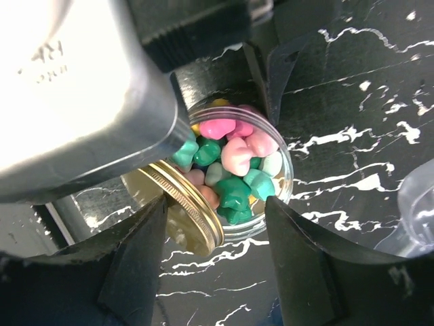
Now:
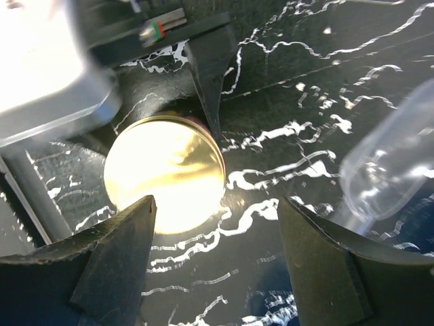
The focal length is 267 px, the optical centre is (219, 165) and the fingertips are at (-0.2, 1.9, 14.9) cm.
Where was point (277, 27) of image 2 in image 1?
[347, 9]
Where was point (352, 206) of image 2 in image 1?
[411, 231]
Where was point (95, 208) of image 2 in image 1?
[116, 207]
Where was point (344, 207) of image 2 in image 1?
[399, 230]
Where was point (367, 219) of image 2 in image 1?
[427, 247]
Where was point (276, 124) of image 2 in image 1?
[329, 129]
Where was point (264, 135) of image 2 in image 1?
[313, 140]
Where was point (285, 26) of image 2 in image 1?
[357, 8]
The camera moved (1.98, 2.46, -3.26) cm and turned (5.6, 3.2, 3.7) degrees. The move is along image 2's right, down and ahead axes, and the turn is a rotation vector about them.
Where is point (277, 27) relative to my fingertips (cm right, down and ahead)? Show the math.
In image 1: (347, 9)
Lens distortion: small
With the camera's turn undone = (347, 9) rotated by (-5.6, -3.2, -3.7) degrees = (315, 39)
Shift in x = 315 - 277 = 38 px
Pixels from centre = 315 - 219 = 96 px
Depth = (focal length · move right - pixels from centre · move ahead) / shift = (267 · 1.98 - 96 · (-3.26)) / 38 = (528.66 - (-312.96)) / 38 = 841.62 / 38 = 22.1 cm
Right of the camera = (x - centre x) · depth / focal length = (277 - 219) · 22.1 / 267 = 4.8 cm
Down from the camera = (y - centre y) · depth / focal length = (27 - 165) · 22.1 / 267 = -11.4 cm
From the fingertips = (right, down, depth) - fingertips = (4.8, -11.4, 22.1) - (-0.2, 1.9, 14.9) = (5.0, -13.3, 7.2) cm
Would the fingertips close on that exact spot? no
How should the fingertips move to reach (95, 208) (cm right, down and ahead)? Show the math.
In image 1: (116, 207)
Lens distortion: small
With the camera's turn undone = (116, 207) rotated by (-5.6, -3.2, -3.7) degrees = (100, 243)
Shift in y = 243 - 208 = 35 px
Pixels from centre = 243 - 165 = 78 px
Depth = (focal length · move down - pixels from centre · move ahead) / shift = (267 · 2.46 - 78 · (-3.26)) / 35 = (656.82 - (-254.28)) / 35 = 911.1 / 35 = 26.0 cm
Right of the camera = (x - centre x) · depth / focal length = (95 - 219) · 26.0 / 267 = -12.1 cm
Down from the camera = (y - centre y) · depth / focal length = (208 - 165) · 26.0 / 267 = 4.2 cm
From the fingertips = (right, down, depth) - fingertips = (-12.1, 4.2, 26.0) - (-0.2, 1.9, 14.9) = (-11.9, 2.3, 11.1) cm
Would the fingertips close on that exact spot? no
